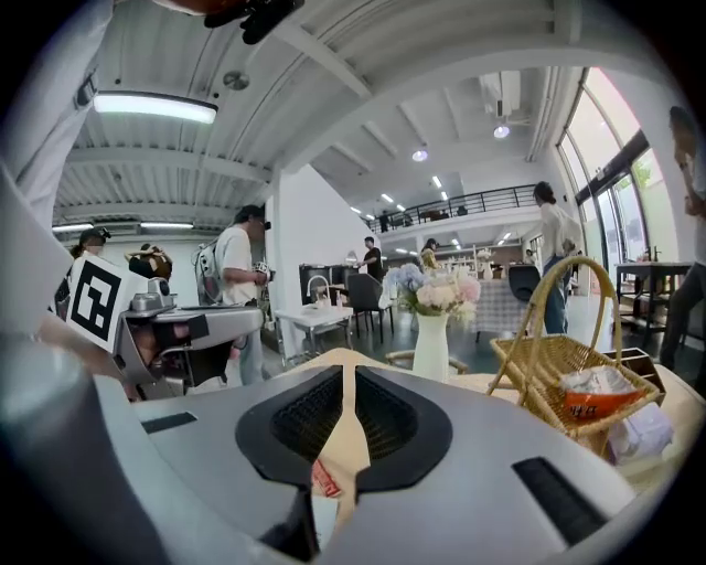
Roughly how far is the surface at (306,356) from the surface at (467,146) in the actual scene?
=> 6.40 m.
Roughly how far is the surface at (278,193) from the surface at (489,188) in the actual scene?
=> 5.64 m.
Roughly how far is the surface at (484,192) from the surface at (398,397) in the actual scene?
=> 5.99 m.
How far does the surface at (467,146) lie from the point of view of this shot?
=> 3.40 m.
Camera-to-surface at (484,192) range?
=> 3.73 m.
